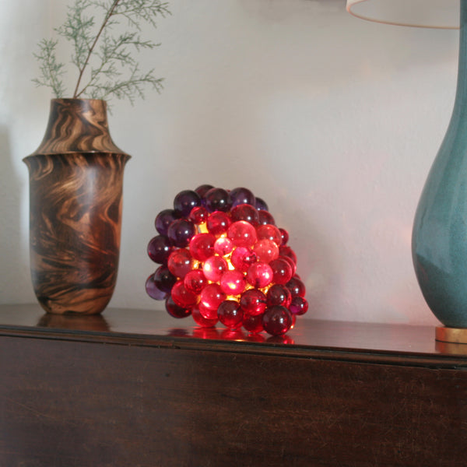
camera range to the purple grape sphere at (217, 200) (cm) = 125.7
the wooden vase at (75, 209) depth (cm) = 136.3
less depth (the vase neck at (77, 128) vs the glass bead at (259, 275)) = glass bead
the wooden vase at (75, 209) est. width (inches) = 5.4
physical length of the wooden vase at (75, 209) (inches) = 12.7
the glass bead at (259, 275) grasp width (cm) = 3.4
